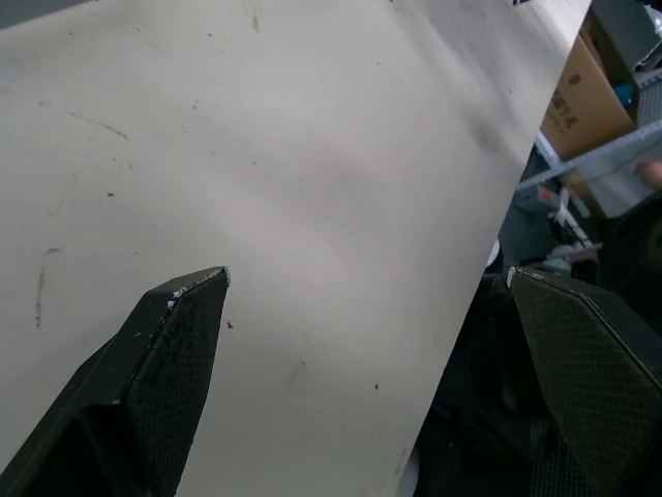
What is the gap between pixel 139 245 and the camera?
0.323 feet

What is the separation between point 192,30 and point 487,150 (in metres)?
0.157

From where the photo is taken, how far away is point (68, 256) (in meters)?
0.090

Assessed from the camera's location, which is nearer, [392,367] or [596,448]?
[596,448]

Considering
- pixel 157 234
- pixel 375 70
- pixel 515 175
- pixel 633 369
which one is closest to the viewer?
pixel 633 369

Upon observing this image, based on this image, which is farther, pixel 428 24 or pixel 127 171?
pixel 428 24

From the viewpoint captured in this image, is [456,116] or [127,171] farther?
[456,116]

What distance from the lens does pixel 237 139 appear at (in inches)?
5.06

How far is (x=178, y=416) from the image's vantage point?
0.229 ft

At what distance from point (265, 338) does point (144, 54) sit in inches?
3.54

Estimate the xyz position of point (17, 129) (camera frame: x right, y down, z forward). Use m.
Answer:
(-0.072, -0.027, 0.091)

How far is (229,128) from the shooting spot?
12.8 centimetres

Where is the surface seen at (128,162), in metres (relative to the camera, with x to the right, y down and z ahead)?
(-0.054, -0.022, 0.106)

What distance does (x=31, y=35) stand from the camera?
0.098m

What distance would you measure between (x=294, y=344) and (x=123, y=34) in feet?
0.334

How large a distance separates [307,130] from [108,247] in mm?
81

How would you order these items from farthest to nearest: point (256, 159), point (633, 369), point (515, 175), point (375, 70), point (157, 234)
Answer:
point (515, 175) > point (375, 70) > point (256, 159) > point (157, 234) > point (633, 369)

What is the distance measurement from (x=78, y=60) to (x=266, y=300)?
0.081m

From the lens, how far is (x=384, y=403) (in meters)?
0.128

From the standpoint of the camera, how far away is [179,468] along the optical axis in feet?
0.233

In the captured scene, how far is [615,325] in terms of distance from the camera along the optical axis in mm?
67

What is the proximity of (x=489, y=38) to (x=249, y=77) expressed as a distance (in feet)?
0.670

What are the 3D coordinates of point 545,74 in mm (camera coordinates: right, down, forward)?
(166, -135, 315)
